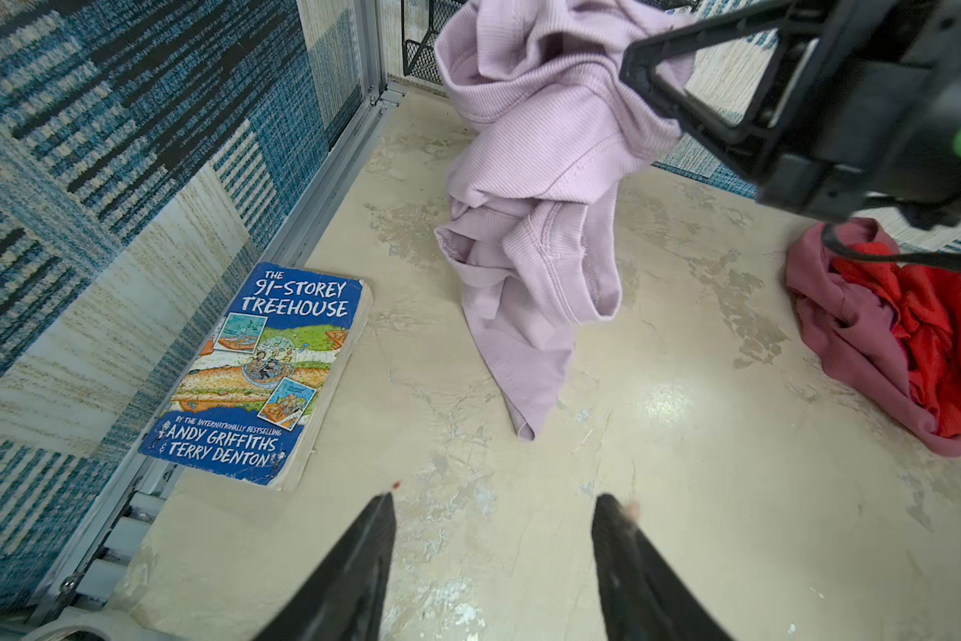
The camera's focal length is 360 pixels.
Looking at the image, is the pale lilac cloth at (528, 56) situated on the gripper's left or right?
Right.
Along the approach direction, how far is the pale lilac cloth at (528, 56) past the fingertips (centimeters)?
20.7 cm.
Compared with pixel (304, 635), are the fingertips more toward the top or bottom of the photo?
Top.
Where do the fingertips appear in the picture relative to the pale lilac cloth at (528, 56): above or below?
Below.
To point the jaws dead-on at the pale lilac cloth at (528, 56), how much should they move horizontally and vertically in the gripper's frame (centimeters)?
Right: 2.5 cm, then up: 12.0 cm.
